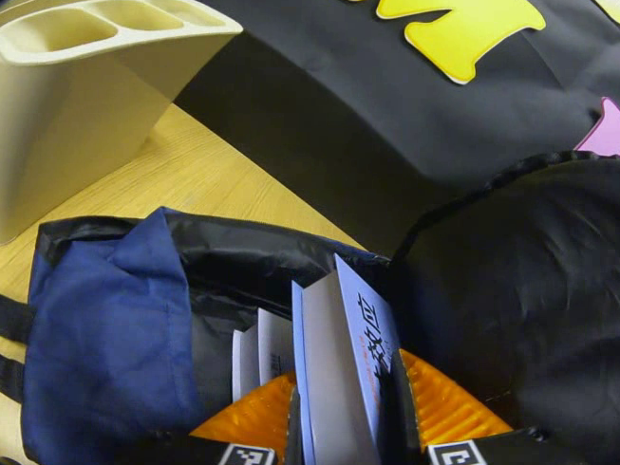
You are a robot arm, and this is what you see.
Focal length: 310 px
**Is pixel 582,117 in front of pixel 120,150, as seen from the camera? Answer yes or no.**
No

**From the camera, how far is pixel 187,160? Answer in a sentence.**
The depth is 39.3 centimeters.

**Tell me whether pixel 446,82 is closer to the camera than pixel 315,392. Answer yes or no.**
No

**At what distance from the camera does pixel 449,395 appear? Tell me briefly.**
9.4 centimeters from the camera.

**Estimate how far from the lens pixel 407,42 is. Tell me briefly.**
Approximately 39.2 centimeters.

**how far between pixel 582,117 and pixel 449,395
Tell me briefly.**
About 64.3 centimeters.

